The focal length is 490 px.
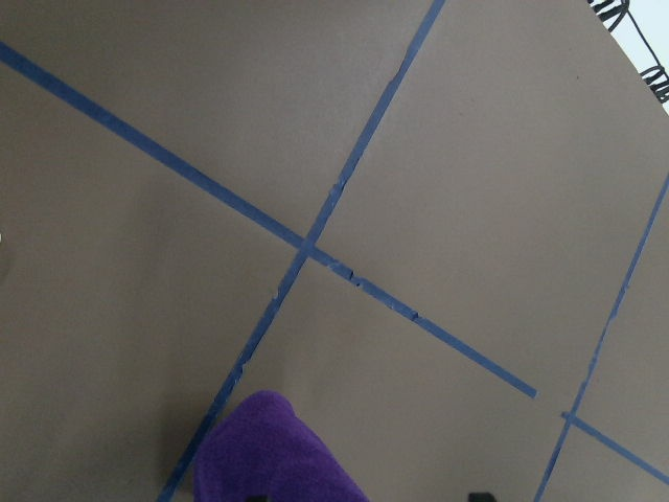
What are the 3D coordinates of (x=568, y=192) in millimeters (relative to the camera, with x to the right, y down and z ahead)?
(257, -67, 535)

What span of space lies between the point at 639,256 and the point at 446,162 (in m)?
0.33

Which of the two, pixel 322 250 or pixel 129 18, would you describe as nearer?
pixel 129 18

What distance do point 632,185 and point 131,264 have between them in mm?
572

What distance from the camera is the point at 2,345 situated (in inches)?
11.66

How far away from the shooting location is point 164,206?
33.5 centimetres

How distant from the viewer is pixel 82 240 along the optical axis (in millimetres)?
313

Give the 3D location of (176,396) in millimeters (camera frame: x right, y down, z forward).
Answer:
(-114, 102, 348)

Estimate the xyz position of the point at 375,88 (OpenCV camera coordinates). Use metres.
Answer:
(0.034, -0.139, 0.409)

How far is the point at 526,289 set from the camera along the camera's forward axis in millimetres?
514

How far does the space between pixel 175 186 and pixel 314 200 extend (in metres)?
0.11

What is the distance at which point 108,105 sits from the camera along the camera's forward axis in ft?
1.03

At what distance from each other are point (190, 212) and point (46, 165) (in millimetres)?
92

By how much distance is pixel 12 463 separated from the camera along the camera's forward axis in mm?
303

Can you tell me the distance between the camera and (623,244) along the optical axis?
1.934ft

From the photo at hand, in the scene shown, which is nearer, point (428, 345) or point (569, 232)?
point (428, 345)

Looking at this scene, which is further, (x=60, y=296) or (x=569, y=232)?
(x=569, y=232)

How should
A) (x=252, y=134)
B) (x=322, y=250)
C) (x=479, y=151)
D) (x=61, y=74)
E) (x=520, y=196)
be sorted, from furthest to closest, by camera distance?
(x=520, y=196), (x=479, y=151), (x=322, y=250), (x=252, y=134), (x=61, y=74)

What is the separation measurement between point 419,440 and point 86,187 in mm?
356

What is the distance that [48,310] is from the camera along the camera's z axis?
307 mm

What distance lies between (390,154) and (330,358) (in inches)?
7.15

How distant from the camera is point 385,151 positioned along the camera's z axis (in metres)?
0.42

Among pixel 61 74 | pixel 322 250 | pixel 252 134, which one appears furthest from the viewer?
pixel 322 250
